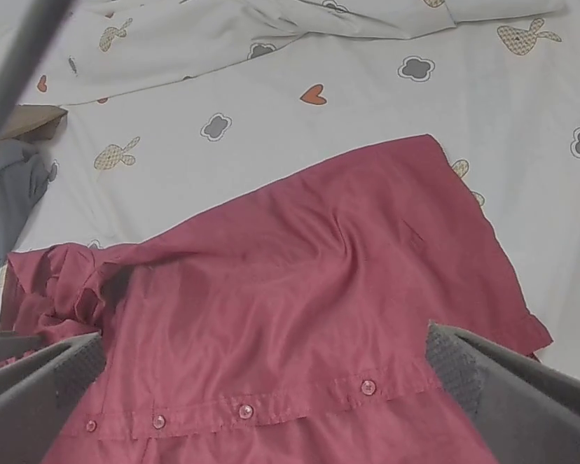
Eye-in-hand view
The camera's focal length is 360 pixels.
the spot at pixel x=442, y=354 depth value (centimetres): 10
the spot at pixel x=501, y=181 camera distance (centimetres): 33
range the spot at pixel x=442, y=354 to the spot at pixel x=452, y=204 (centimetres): 26
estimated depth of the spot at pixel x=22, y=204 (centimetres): 52
